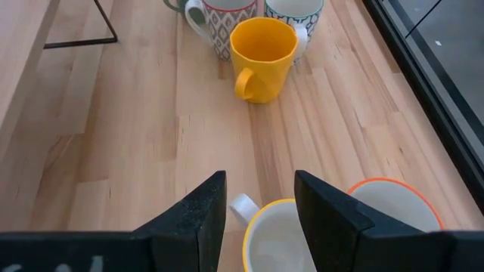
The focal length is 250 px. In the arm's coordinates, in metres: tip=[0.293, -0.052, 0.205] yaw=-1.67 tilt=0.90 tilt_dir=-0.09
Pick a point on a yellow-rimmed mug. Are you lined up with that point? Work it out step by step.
Yellow-rimmed mug: at (276, 238)
Spot straight below the gripper: (256, 227)
Error right in the image ≈ 0.022 m
Error up in the image ≈ -0.002 m
Image right, in the arm's axes = (cos(yaw), sin(yaw)) = (cos(-1.67), sin(-1.67)) = (-0.099, -0.995)
Image up, in the arm's axes = (-sin(yaw), cos(yaw)) = (0.995, -0.099)
Move = error right × image right + error up × image up = 0.022 × (-0.099, -0.995) + (-0.002) × (0.995, -0.099) = (-0.004, -0.022) m
Target = tip + move = (0.293, -0.052) + (-0.004, -0.022) = (0.289, -0.074) m
Distance to move = √((-0.004)² + (-0.022)²) = 0.022 m
Lined up (within 0.02 m)? 0.022 ≥ 0.02, so no
